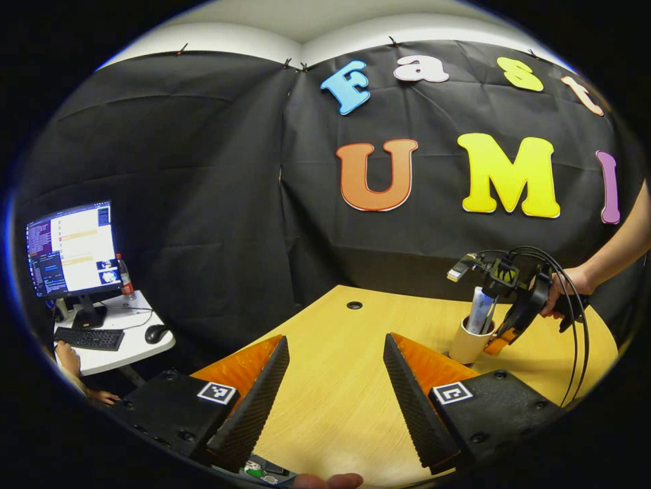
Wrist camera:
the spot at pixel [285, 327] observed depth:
546 millimeters
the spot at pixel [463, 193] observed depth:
562 millimeters
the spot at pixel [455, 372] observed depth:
79 millimeters
